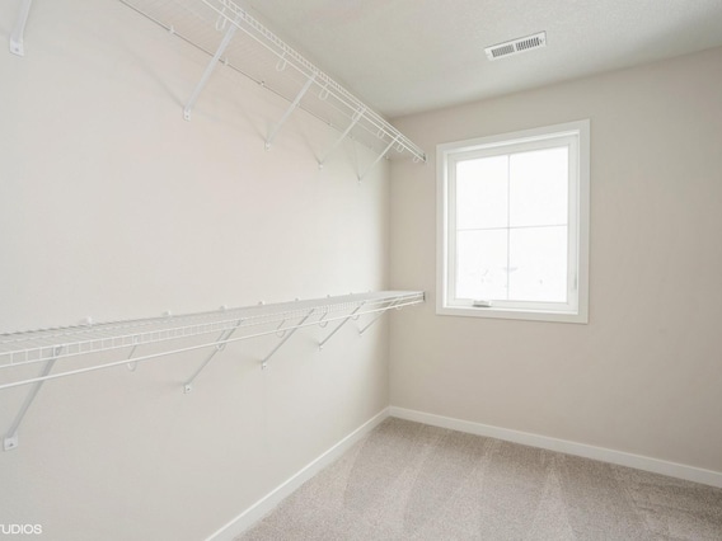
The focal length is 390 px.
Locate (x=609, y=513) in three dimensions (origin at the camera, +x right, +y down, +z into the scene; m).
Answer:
(1.18, 1.16, 1.91)

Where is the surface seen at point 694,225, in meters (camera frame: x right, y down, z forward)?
(1.80, -0.24, 2.20)

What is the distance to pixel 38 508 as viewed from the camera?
101 centimetres

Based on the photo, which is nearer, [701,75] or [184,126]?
[184,126]

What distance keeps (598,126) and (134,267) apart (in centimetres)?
261

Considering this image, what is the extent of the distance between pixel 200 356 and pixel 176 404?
0.19m

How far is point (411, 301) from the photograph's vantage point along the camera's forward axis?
292cm

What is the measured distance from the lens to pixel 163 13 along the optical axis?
50.9 inches

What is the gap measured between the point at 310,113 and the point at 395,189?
1094 mm

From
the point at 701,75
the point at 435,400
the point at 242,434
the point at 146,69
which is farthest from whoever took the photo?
the point at 435,400

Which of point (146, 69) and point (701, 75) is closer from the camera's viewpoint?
point (146, 69)

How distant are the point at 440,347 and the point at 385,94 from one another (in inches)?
70.9

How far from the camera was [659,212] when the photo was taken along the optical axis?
228 cm

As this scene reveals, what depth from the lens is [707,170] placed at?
2169mm

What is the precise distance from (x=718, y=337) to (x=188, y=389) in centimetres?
265

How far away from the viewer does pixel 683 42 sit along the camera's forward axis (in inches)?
81.2

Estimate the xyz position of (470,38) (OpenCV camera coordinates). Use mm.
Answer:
(536, -1140, 1938)

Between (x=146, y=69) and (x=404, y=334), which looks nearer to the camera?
(x=146, y=69)

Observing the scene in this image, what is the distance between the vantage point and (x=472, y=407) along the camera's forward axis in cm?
278

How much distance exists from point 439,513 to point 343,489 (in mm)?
488

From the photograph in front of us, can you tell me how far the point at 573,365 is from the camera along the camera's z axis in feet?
8.17

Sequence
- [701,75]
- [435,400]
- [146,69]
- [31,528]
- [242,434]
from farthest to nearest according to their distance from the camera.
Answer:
[435,400] → [701,75] → [242,434] → [146,69] → [31,528]

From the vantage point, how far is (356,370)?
262 cm
